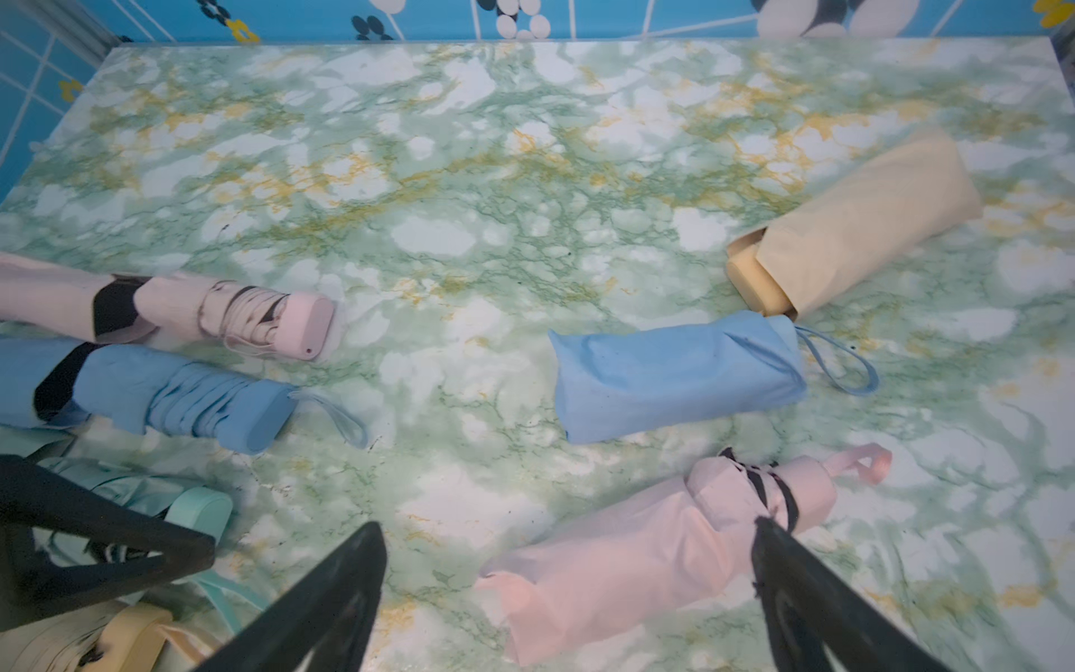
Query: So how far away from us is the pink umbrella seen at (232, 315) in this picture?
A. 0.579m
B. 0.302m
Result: B. 0.302m
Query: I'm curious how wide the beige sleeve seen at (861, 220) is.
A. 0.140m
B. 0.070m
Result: B. 0.070m
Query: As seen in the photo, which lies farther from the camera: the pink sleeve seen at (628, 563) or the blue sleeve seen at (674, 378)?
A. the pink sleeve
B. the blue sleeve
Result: B. the blue sleeve
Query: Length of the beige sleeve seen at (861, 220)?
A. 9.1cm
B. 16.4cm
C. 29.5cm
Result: B. 16.4cm
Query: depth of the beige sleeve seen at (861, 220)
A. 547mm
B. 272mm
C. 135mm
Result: B. 272mm
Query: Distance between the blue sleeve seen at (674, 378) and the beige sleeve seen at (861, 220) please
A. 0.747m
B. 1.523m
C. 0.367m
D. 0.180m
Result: D. 0.180m
